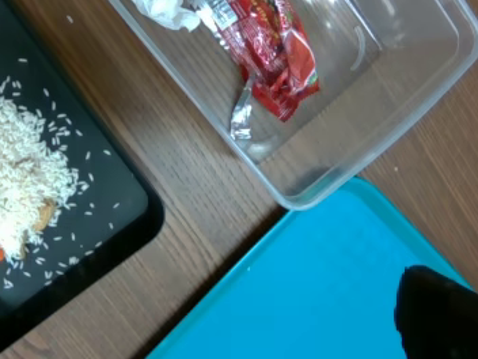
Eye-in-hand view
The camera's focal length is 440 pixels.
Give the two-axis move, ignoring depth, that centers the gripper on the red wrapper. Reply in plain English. Move the gripper 4.2 cm right and 0.5 cm up.
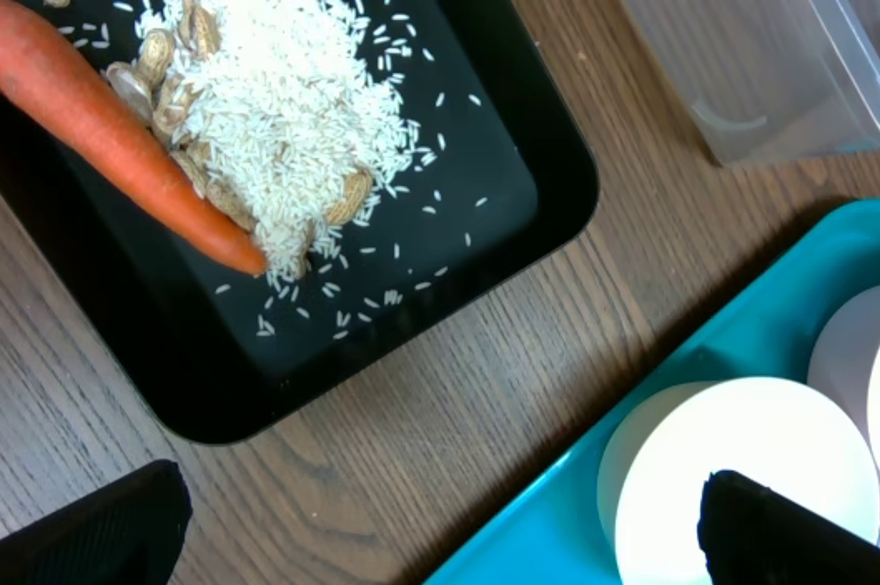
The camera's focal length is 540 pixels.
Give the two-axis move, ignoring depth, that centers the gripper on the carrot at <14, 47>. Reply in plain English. Move the gripper 14.5 cm left and 7.0 cm up.
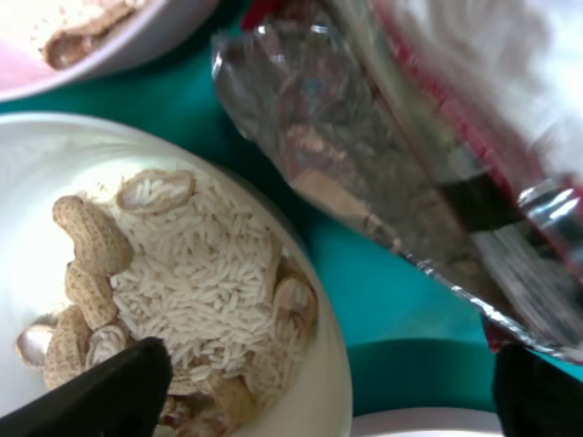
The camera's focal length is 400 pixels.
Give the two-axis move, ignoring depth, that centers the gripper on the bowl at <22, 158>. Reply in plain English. Move the gripper 7.2 cm left and 4.5 cm up.
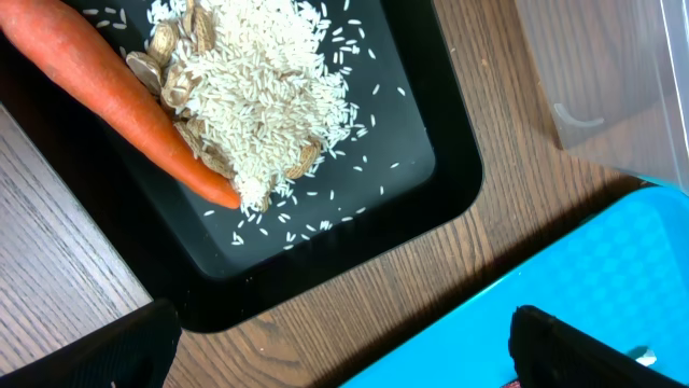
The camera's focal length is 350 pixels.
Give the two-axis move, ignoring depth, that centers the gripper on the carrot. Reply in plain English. Move the gripper 12.5 cm left and 7.1 cm up.
